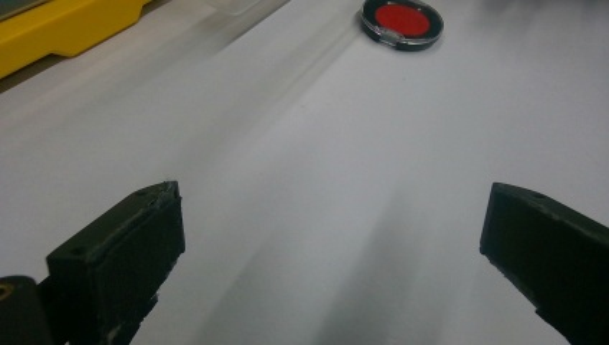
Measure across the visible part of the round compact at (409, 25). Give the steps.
Physical size ≈ 6.1 cm
Endpoints: (362, 25), (443, 25)
Size in the image = 443 - 362 = 81 px
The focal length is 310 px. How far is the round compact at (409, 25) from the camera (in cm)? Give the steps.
Depth = focal length * physical size / size in the image = 310 * 6.1 / 81 = 23.3 cm
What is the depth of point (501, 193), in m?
0.078
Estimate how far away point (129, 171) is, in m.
0.150
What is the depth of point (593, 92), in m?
0.213
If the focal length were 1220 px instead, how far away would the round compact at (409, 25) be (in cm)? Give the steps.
Depth = focal length * physical size / size in the image = 1220 * 6.1 / 81 = 91.9 cm
